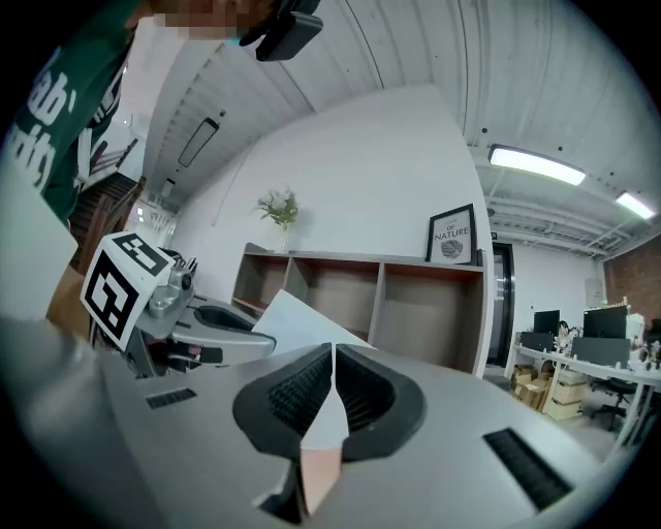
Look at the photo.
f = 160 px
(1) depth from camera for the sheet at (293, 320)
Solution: Its depth is about 16.0 cm.
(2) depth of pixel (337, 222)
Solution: Around 61.8 cm.
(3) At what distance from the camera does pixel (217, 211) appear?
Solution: I'd estimate 122.3 cm.
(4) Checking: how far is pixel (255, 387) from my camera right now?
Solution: Roughly 5.1 cm from the viewpoint.
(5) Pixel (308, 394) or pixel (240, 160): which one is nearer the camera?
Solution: Pixel (308, 394) is closer to the camera.
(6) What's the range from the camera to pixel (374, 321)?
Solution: 34.2 cm from the camera.
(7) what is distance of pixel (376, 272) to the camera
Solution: Around 47.7 cm.
